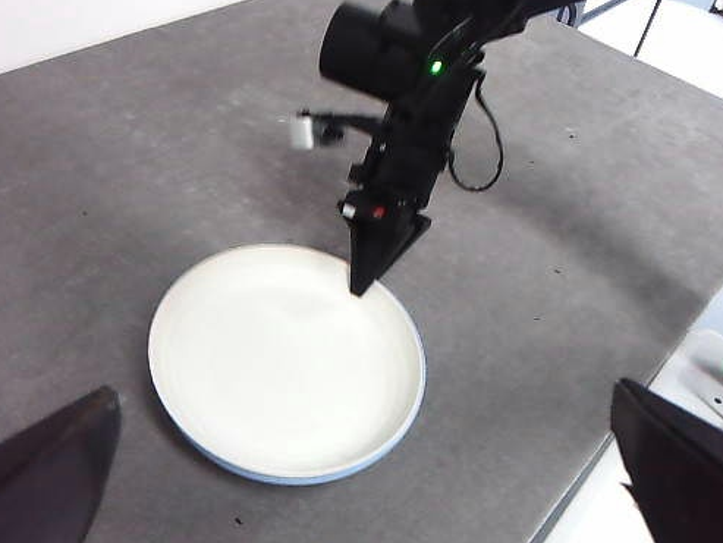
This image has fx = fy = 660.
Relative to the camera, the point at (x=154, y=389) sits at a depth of 53.4 cm.
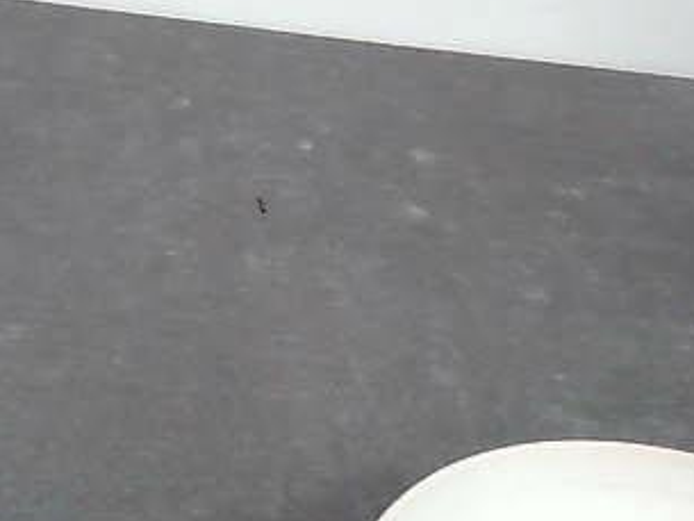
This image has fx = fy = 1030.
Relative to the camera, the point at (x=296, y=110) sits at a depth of 60.8 cm.
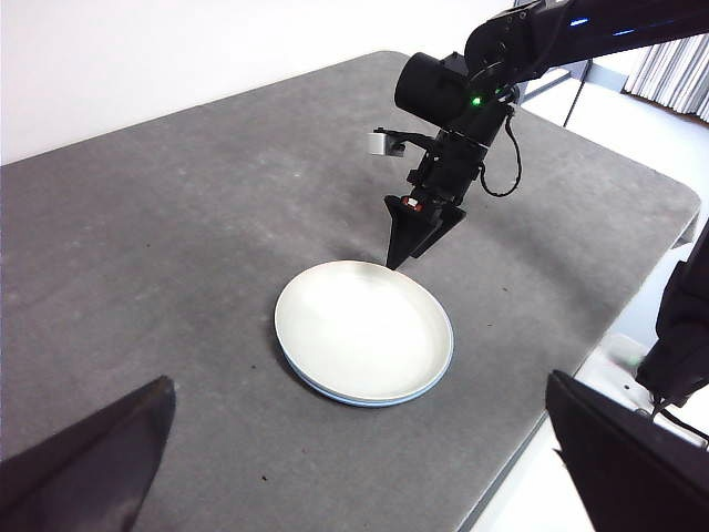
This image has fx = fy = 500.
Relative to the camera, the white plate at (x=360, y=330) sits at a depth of 59.3 cm.
